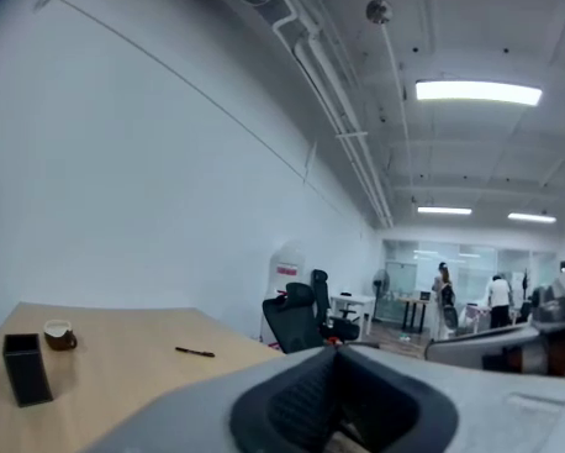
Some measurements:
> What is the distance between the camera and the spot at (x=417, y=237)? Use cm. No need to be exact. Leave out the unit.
465
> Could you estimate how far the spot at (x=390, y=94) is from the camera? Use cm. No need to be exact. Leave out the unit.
244
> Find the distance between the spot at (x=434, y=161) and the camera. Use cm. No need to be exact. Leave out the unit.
342
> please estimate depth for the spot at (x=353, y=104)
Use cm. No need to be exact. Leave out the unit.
233
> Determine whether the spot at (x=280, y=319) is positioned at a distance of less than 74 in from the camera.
Yes
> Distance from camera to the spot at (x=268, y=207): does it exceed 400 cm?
No
